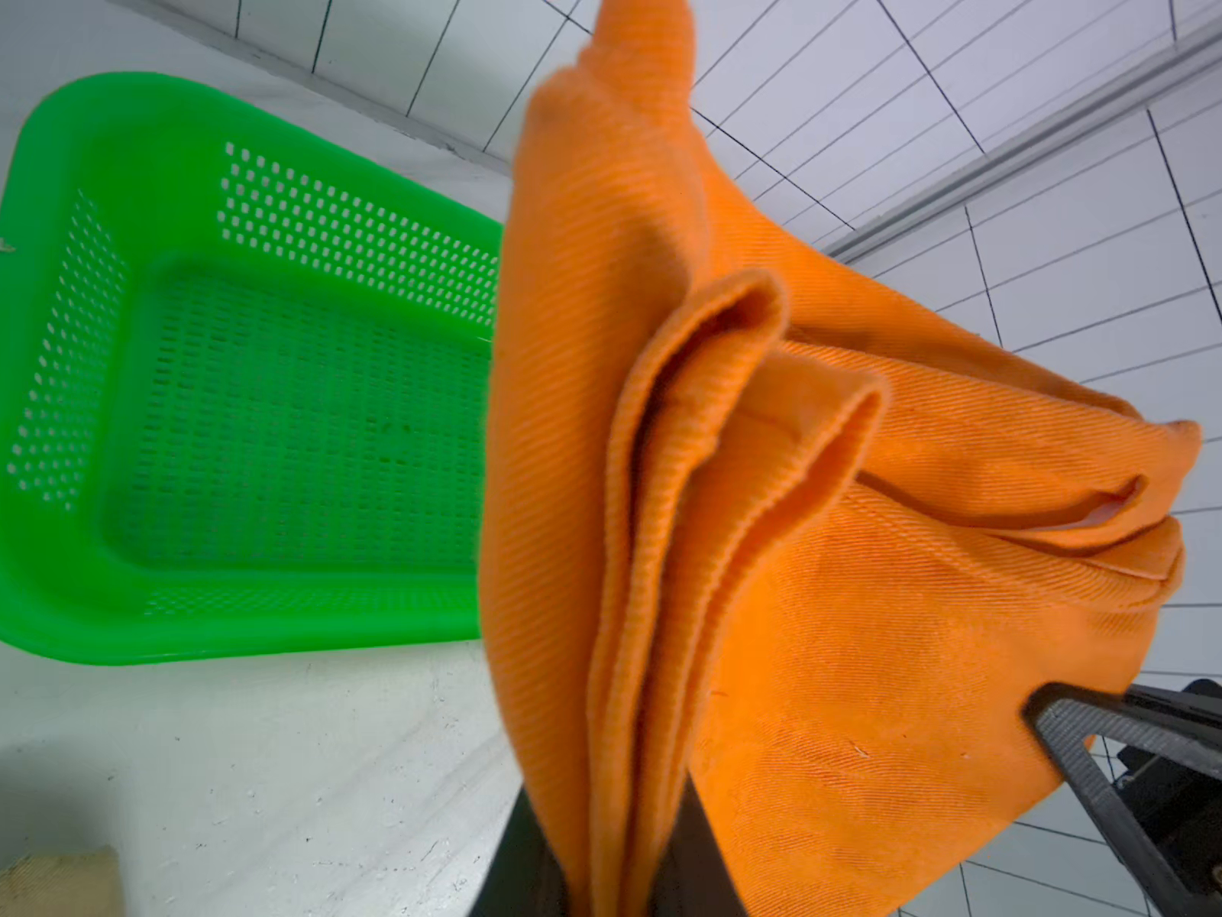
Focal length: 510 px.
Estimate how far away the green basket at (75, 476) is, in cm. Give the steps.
Real size ≈ 27.0 cm
Edge pixels: (191, 659), (225, 93)
Size in the image = sqrt((225 - 191)^2 + (659 - 93)^2) = 567 px
Distance = focal length * real size / size in the image = 510 * 27.0 / 567 = 24.3 cm
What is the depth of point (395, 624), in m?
0.287
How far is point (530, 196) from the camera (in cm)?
6.8
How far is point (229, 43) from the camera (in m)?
0.370
